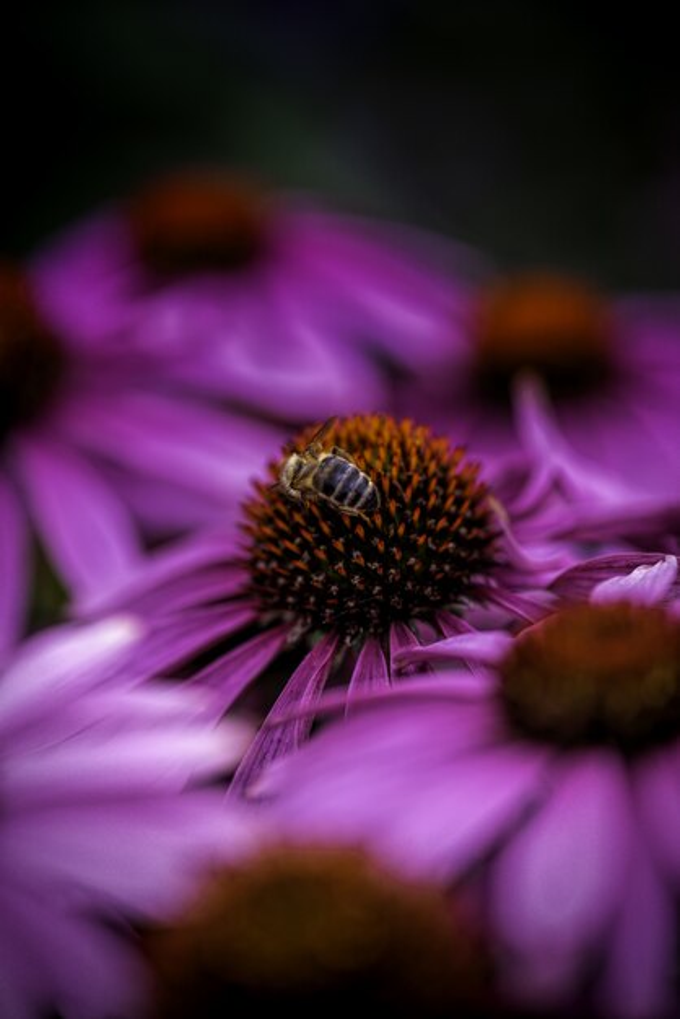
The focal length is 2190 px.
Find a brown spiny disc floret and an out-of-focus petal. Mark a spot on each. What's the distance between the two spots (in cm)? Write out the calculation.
Brown spiny disc floret: at (376, 546), depth ≈ 29.1 cm
Out-of-focus petal: at (77, 516), depth ≈ 35.7 cm
Difference across the image ≈ 4.8 cm
Depth difference = 35.7 − 29.1 = 6.6 cm
Total distance = √(difference across the image² + depth difference²) = √(4.8² + 6.6²) = 8.2 cm
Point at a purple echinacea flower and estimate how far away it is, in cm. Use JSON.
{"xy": [339, 577], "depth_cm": 29.1}
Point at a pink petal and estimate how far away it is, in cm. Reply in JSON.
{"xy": [173, 440], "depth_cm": 37.0}
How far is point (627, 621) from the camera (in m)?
0.25
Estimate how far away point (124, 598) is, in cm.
31.4
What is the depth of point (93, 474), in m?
0.37
